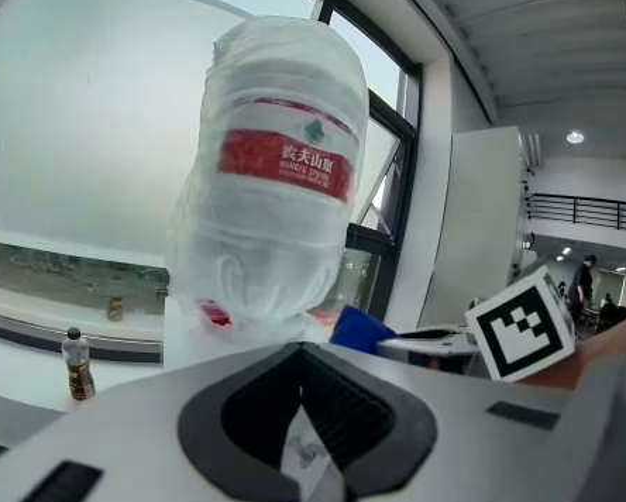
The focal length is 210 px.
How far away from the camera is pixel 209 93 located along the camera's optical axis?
226 millimetres

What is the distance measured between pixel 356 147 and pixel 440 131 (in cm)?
139.6

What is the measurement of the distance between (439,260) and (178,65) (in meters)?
1.626

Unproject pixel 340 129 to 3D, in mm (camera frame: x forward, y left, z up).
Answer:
(245, -36, 154)

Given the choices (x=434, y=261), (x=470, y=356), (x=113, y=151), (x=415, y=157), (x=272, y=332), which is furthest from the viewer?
(x=415, y=157)

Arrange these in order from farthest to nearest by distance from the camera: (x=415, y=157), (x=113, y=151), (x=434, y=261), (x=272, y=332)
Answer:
(x=415, y=157), (x=434, y=261), (x=113, y=151), (x=272, y=332)

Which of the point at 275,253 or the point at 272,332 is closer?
the point at 275,253

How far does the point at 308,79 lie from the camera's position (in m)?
0.213

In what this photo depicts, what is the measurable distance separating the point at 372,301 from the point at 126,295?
145.8 cm

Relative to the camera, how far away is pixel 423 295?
1220 millimetres

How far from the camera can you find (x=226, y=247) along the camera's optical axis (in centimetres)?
22.8

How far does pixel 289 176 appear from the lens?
0.228 m

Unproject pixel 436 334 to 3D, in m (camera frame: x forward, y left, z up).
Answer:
(0.230, -0.148, -0.101)

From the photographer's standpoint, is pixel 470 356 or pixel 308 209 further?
pixel 308 209

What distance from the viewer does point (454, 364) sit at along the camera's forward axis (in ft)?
0.542

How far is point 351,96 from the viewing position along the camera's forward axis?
0.805 feet

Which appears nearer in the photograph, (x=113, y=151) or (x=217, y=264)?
(x=217, y=264)

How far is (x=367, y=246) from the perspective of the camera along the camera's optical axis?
4.167 ft

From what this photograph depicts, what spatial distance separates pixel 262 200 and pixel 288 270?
86mm

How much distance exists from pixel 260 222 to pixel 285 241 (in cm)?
3.7

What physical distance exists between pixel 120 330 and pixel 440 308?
162.4cm

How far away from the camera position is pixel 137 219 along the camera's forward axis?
0.644 m

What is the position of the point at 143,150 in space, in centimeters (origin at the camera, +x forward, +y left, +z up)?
(60.5, 62.6, 36.9)
